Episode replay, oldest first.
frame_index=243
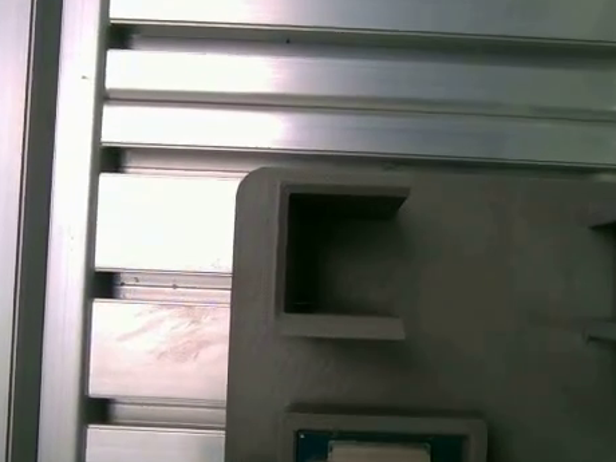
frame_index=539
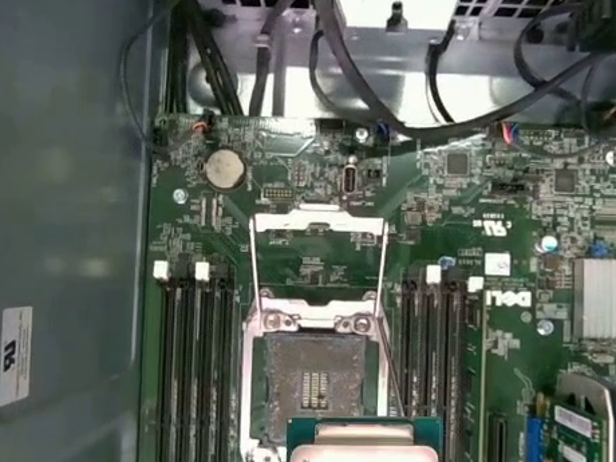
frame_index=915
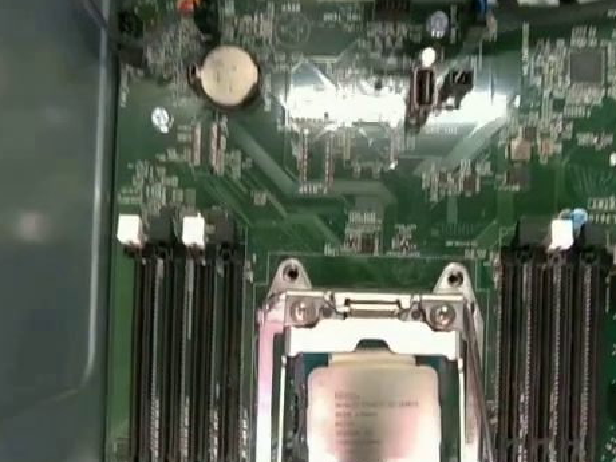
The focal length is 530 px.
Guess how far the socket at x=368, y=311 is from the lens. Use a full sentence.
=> The socket at x=368, y=311 lies at roughly 17.4 cm from the camera.
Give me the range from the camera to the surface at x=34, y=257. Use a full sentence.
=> The depth of the surface at x=34, y=257 is 14.7 cm.
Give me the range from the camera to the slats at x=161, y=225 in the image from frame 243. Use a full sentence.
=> The depth of the slats at x=161, y=225 in the image from frame 243 is 17.1 cm.
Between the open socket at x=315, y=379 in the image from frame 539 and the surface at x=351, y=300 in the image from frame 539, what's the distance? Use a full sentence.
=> The 3D distance between the open socket at x=315, y=379 in the image from frame 539 and the surface at x=351, y=300 in the image from frame 539 comes to 4.5 cm.
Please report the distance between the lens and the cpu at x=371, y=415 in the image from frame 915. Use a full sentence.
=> Relative to the camera, the cpu at x=371, y=415 in the image from frame 915 sits at a depth of 16.8 cm.
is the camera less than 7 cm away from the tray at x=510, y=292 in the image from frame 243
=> No
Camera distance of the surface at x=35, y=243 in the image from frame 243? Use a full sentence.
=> The surface at x=35, y=243 in the image from frame 243 is at a depth of 17.3 cm.
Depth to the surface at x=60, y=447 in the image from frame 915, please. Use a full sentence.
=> The range from the camera to the surface at x=60, y=447 in the image from frame 915 is 15.9 cm.
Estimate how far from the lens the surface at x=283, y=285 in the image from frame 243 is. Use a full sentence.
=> The distance between the lens and the surface at x=283, y=285 in the image from frame 243 is 12.5 cm.
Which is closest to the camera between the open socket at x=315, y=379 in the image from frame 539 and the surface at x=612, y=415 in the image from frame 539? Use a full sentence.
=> In the depth comparison of the open socket at x=315, y=379 in the image from frame 539 and the surface at x=612, y=415 in the image from frame 539, the closer one is the surface at x=612, y=415 in the image from frame 539.
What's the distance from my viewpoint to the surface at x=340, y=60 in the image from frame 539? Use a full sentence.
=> The depth at the surface at x=340, y=60 in the image from frame 539 is 22.7 cm.
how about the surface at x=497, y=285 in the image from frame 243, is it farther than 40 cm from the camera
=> No
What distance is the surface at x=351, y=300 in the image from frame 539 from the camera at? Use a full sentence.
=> The depth at the surface at x=351, y=300 in the image from frame 539 is 27.6 cm.
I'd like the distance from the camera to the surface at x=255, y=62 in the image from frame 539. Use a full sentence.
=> The depth at the surface at x=255, y=62 in the image from frame 539 is 31.1 cm.
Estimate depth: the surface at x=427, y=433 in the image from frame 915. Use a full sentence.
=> From the lens, the surface at x=427, y=433 in the image from frame 915 is about 16.7 cm away.
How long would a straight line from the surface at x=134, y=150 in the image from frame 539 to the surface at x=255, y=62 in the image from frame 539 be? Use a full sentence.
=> The real-world distance between the surface at x=134, y=150 in the image from frame 539 and the surface at x=255, y=62 in the image from frame 539 is approximately 8.9 cm.
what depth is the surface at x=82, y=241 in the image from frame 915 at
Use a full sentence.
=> The surface at x=82, y=241 in the image from frame 915 is at a depth of 17.3 cm.
